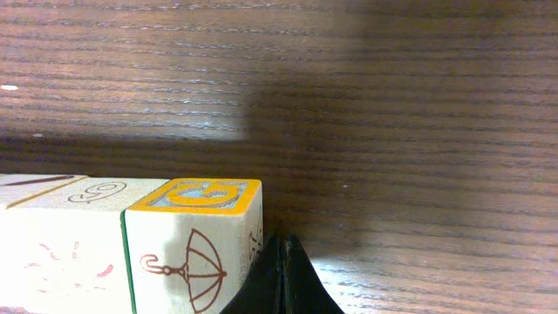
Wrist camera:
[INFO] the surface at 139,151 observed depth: 9.5cm
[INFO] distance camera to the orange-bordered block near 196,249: 6.9cm
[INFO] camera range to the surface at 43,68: 9.2cm
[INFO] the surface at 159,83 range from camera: 9.0cm
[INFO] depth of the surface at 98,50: 8.9cm
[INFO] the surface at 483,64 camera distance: 8.0cm
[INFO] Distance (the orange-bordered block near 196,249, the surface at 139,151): 4.4cm
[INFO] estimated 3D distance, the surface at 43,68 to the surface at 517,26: 14.5cm
